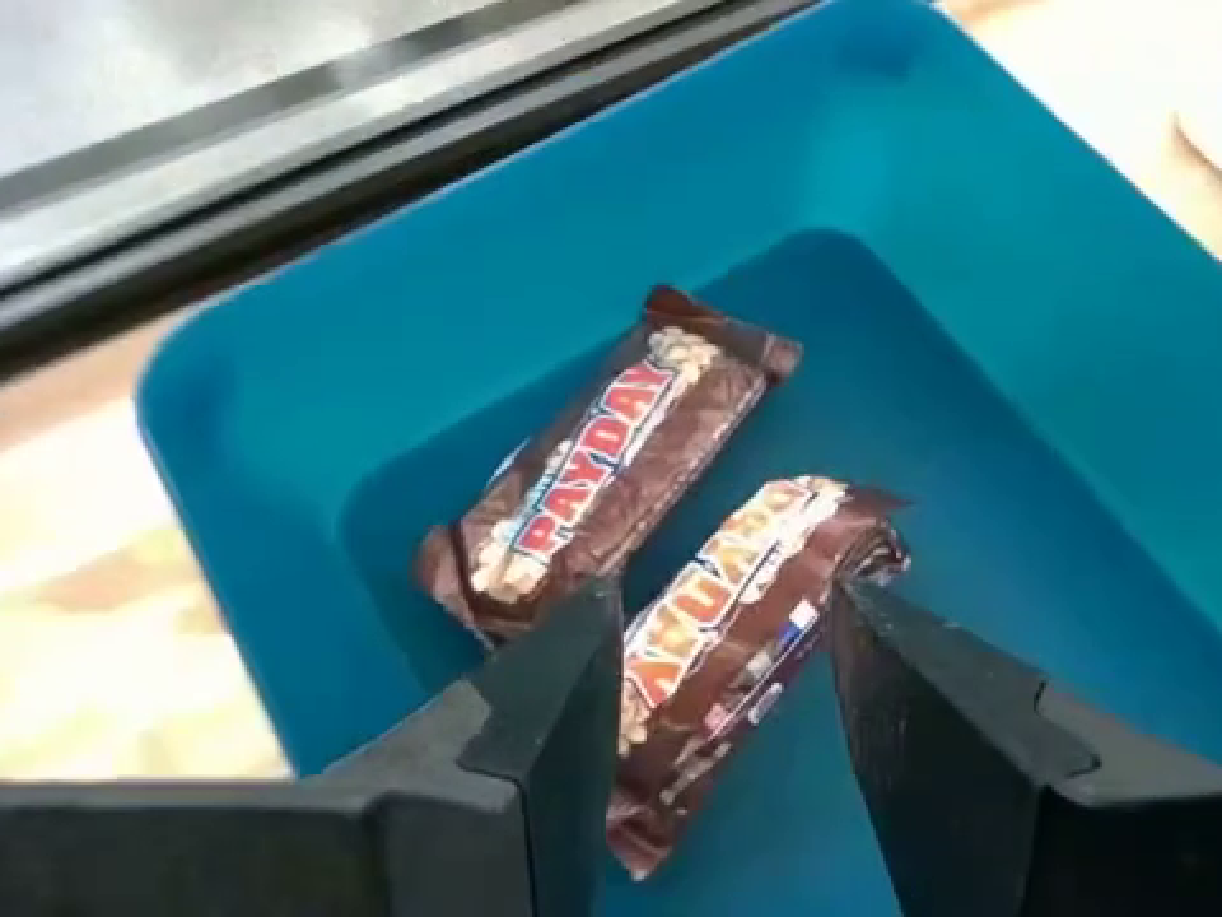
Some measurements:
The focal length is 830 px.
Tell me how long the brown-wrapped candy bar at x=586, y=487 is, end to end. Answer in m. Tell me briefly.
0.097 m or so.
